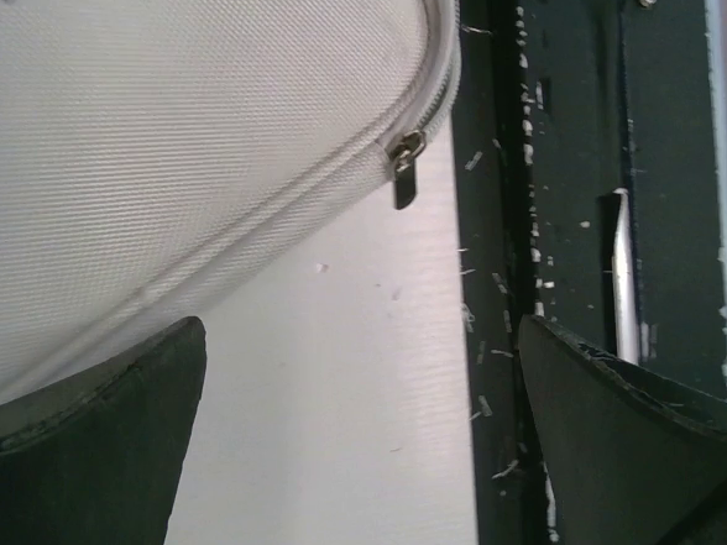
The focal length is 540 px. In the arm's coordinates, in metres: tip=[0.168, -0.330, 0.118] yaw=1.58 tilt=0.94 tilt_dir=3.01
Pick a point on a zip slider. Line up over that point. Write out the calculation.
Zip slider: at (403, 155)
Where the gripper would land: (322, 313)
Gap right in the image ~ 0.017 m
Gap up in the image ~ 0.054 m
Image right, in the arm's axes = (cos(yaw), sin(yaw)) = (cos(1.58), sin(1.58)) = (-0.009, 1.000)
Image up, in the arm's axes = (-sin(yaw), cos(yaw)) = (-1.000, -0.009)
Move = gap right * image right + gap up * image up = 0.017 * (-0.009, 1.000) + 0.054 * (-1.000, -0.009) = (-0.054, 0.017) m
Target = tip + move = (0.168, -0.330) + (-0.054, 0.017) = (0.114, -0.313) m
Length of the move = sqrt((-0.054)**2 + 0.017**2) = 0.057 m
Already lined up (within 0.02 m)? 0.057 >= 0.02, so no
